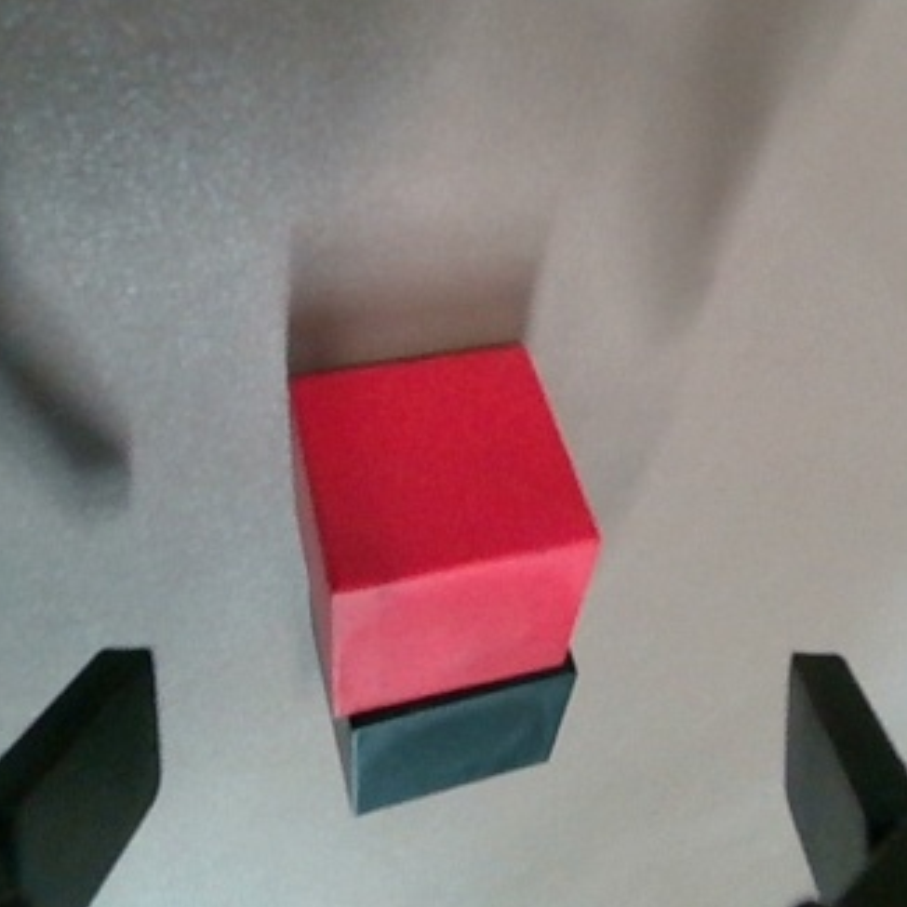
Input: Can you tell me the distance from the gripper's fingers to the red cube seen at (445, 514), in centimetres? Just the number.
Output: 4.9
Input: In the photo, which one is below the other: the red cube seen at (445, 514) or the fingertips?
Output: the fingertips
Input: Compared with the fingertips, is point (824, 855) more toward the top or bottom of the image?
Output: bottom
